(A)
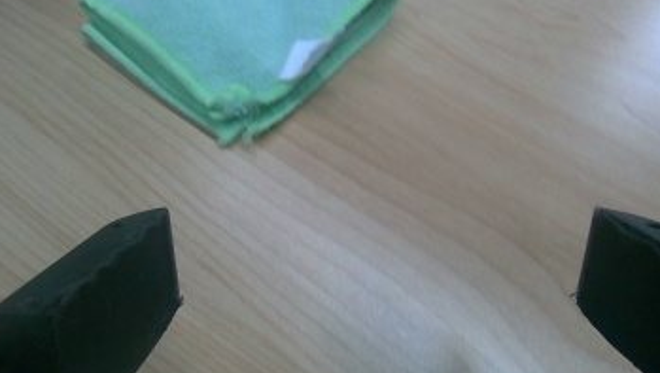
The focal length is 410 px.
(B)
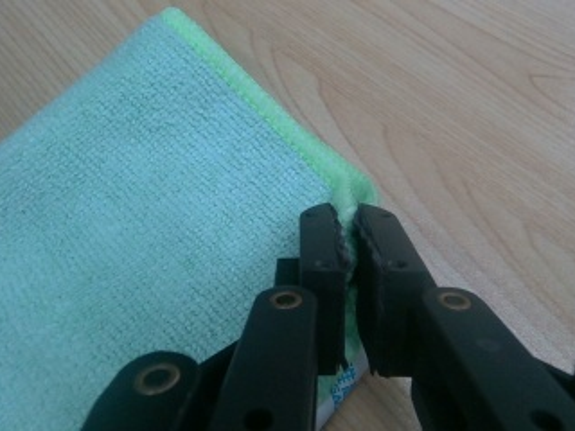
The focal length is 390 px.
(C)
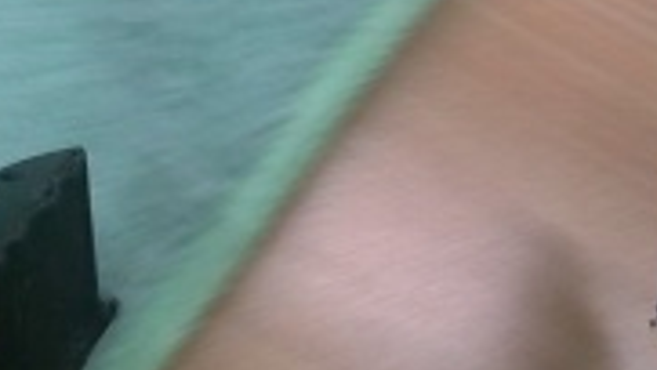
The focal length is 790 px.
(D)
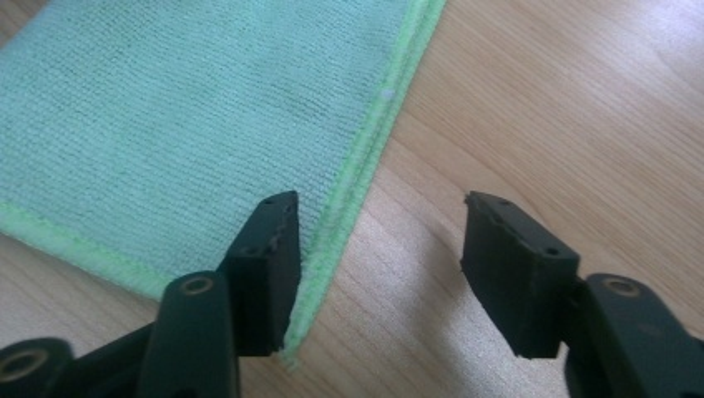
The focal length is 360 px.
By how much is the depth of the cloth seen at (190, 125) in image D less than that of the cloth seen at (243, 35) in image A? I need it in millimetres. 97 millimeters.
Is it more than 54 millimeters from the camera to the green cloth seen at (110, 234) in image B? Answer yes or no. Yes.
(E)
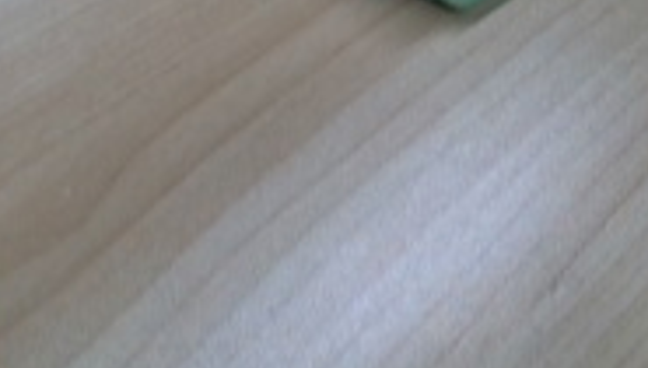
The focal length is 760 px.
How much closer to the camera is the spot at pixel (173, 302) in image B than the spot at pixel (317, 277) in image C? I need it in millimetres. 23 millimeters.
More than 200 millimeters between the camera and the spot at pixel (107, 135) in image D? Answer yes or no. No.
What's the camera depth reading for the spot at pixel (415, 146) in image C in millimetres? 124 millimeters.
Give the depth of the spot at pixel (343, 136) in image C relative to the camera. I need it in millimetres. 123 millimeters.
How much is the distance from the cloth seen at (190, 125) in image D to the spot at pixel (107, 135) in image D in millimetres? 22 millimeters.
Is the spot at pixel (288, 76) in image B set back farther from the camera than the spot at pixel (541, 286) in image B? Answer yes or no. Yes.
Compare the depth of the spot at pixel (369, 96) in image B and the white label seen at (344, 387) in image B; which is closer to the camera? The white label seen at (344, 387) in image B.
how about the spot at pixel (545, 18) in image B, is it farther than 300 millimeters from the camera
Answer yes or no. No.
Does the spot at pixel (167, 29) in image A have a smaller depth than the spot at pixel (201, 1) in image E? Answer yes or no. No.
